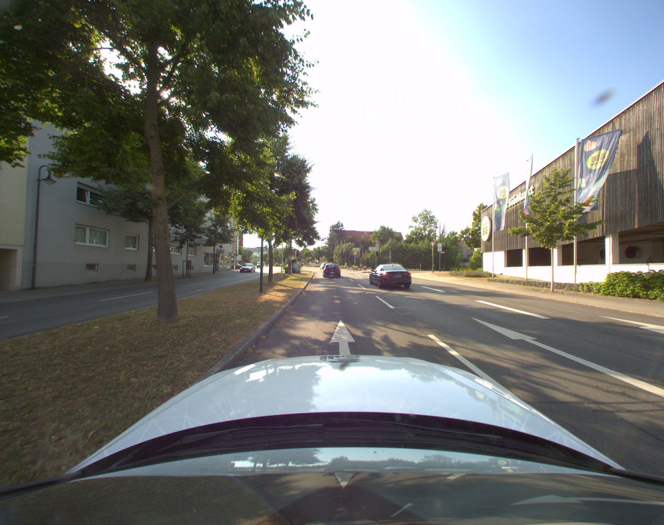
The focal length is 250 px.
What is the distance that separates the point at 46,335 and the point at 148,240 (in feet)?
72.6

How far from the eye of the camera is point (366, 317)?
22.6ft

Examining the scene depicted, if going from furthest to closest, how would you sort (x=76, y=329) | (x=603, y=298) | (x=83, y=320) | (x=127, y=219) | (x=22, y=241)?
(x=127, y=219)
(x=22, y=241)
(x=603, y=298)
(x=83, y=320)
(x=76, y=329)

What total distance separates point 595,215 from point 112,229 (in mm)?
32128

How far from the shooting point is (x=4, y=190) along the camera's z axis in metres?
12.5

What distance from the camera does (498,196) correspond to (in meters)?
18.6

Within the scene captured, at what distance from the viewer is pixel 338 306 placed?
28.6 feet

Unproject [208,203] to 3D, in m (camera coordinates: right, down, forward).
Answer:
(-4.28, -1.90, 8.30)

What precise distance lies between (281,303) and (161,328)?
12.6 ft

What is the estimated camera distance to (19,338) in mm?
4803

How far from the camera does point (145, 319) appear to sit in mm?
6086

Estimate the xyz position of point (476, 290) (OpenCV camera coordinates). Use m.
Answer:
(7.48, 1.54, 13.25)

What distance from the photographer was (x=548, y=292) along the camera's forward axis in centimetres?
1168

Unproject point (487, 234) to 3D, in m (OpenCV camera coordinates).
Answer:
(18.33, -3.13, 30.13)

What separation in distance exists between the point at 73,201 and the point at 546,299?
26506 millimetres

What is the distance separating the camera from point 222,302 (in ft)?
29.9

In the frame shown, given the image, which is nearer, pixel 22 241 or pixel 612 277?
pixel 612 277

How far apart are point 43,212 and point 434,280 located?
2615 cm

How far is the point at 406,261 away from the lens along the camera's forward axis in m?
56.2

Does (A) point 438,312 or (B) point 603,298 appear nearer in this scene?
(A) point 438,312

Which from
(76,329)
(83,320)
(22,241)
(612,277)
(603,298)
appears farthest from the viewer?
(22,241)

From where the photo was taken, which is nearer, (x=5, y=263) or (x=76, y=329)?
(x=76, y=329)

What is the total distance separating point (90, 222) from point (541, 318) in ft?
82.8
